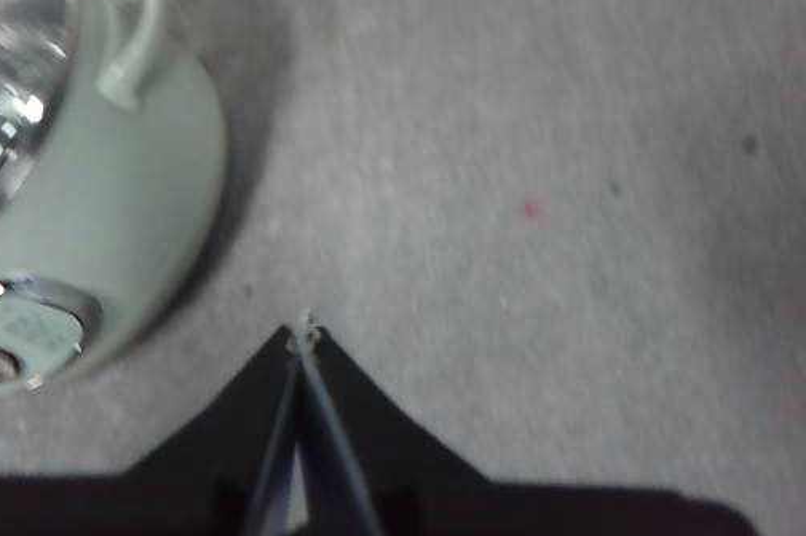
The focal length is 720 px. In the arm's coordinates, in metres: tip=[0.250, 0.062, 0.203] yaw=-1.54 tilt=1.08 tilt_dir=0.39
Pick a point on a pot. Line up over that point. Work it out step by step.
Pot: at (88, 219)
Going straight down, the gripper lands at: (583, 518)
Gap right in the picture ≈ -0.184 m
Gap up in the picture ≈ 0.139 m
Picture right, in the arm's axes = (cos(yaw), sin(yaw)) = (cos(-1.54), sin(-1.54)) = (0.031, -1.000)
Picture up, in the arm's axes = (-sin(yaw), cos(yaw)) = (1.000, 0.031)
Move = gap right × picture right + gap up × picture up = -0.184 × (0.031, -1.000) + 0.139 × (1.000, 0.031) = (0.133, 0.188) m
Target = tip + move = (0.250, 0.062) + (0.133, 0.188) = (0.383, 0.250) m
Length of the move = √(0.133² + 0.188²) = 0.230 m
Lined up before the move (within 0.02 m)? 0.230 ≥ 0.02, so no
